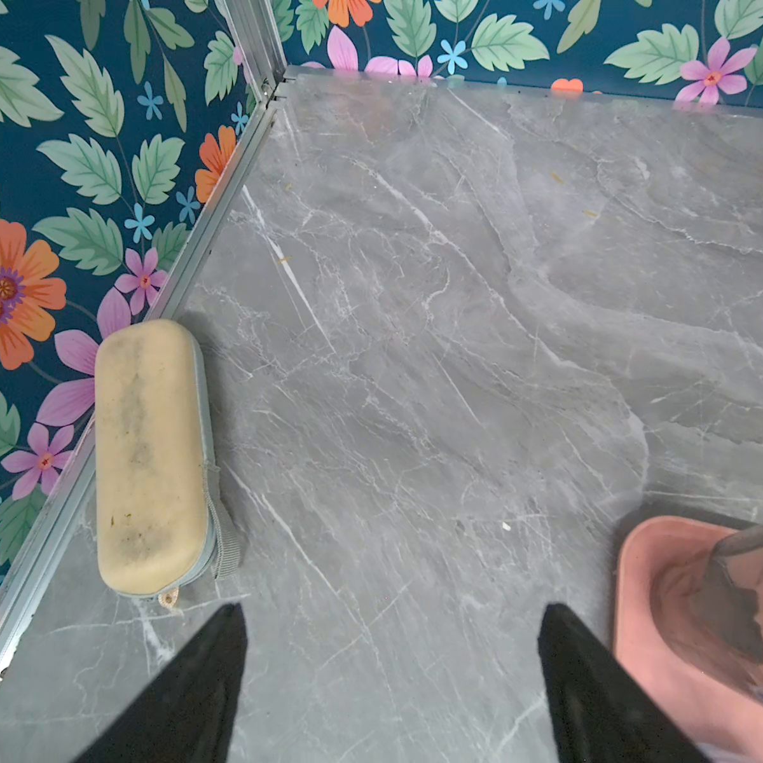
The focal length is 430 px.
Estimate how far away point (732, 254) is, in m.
0.35
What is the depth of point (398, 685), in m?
0.26
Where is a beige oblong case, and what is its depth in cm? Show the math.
Location: (151, 455)
Endpoints: (124, 329), (177, 595)
Apparent span = sqrt((177 - 124)^2 + (595 - 329)^2) = 271 px
Real span: about 17.7 cm
Depth = focal length * real span / apparent span = 430 * 17.7 / 271 = 28.1 cm
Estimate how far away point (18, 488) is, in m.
0.35
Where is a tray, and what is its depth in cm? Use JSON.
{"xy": [650, 595], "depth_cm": 25.8}
